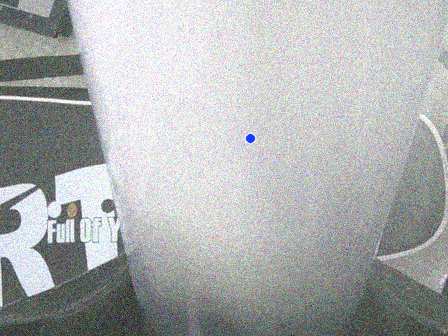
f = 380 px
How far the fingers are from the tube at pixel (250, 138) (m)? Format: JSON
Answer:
{"result_m": 0.097}
